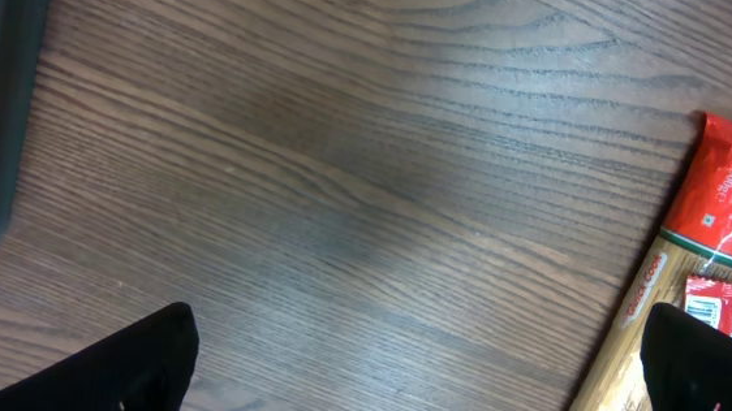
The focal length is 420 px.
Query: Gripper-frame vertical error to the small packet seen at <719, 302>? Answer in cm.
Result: Down: 7.9 centimetres.
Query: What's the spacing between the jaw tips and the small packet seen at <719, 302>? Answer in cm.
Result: 19.9 centimetres.
